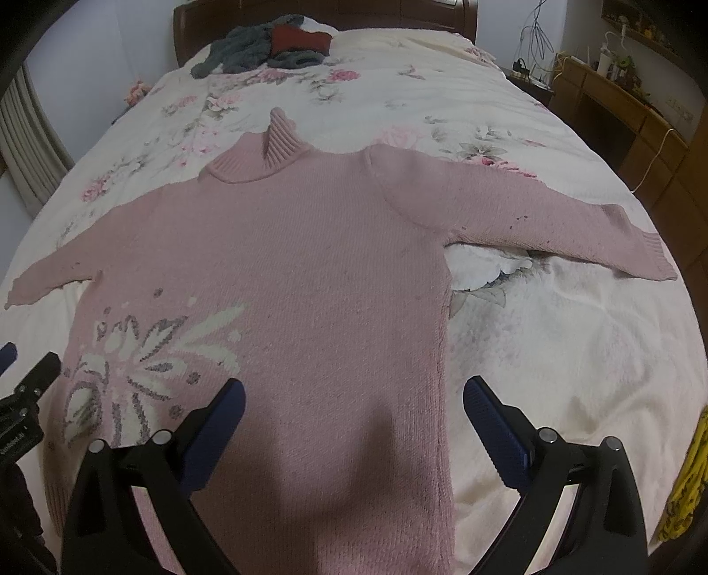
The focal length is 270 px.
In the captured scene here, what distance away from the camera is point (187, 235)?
27.9 centimetres

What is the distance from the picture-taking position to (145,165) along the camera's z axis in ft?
1.307

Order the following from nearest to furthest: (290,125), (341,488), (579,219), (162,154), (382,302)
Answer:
1. (341,488)
2. (382,302)
3. (579,219)
4. (290,125)
5. (162,154)

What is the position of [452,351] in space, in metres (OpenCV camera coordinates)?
(0.069, 0.035, 0.181)

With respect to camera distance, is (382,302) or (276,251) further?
(276,251)

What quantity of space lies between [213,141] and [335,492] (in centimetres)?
58.4

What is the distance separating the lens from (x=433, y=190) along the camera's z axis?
0.275 m

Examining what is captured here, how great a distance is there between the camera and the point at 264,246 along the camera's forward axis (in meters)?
0.257

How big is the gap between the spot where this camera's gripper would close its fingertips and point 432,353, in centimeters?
7.3

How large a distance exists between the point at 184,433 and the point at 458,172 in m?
0.361

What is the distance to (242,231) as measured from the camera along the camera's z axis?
274 mm

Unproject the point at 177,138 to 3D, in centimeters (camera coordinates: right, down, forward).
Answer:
(-41.3, -37.9, 44.6)

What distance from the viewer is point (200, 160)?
381 millimetres

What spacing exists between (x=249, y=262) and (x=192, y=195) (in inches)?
7.61

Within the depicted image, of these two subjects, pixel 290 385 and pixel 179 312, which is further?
pixel 179 312

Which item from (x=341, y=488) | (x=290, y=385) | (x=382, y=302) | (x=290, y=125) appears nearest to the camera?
(x=341, y=488)

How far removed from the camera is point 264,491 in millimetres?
138

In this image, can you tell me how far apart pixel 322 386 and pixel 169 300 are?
18.6 cm

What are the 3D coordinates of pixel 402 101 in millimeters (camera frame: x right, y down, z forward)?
(93, -393, 422)

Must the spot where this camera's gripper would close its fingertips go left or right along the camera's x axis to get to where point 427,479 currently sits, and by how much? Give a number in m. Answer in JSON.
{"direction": "right", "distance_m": 0.042}

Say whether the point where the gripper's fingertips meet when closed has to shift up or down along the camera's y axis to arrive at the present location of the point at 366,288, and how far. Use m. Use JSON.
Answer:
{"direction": "up", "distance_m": 0.047}

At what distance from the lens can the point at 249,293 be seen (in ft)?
0.747

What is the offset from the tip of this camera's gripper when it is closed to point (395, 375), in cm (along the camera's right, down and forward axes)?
(2.6, 1.3, 4.6)

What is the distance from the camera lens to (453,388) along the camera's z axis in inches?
6.58

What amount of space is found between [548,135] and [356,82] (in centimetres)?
47.2

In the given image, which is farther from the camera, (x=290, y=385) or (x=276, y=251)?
(x=276, y=251)

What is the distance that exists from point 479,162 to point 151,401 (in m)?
0.459
